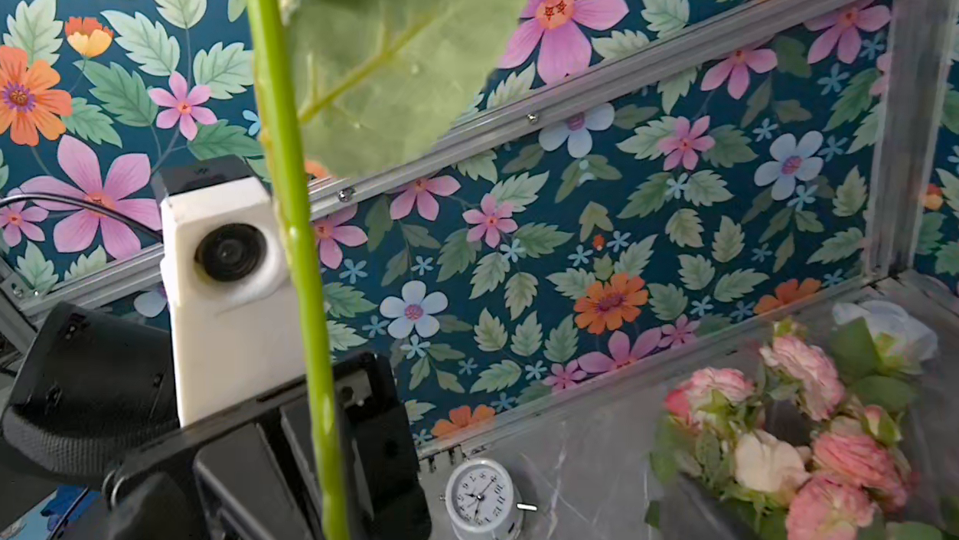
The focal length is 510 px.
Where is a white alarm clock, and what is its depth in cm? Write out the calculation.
Pixel: (481, 499)
Opposite edges: (449, 519), (518, 499)
Size in pixels = √((518 - 449)² + (519 - 499)²) = 72 px
Physical size ≈ 8.1 cm
Depth = focal length · physical size / size in pixels = 510 · 8.1 / 72 = 57.4 cm
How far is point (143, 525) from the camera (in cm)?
8.7
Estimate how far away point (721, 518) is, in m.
0.078
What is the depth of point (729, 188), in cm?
64.1
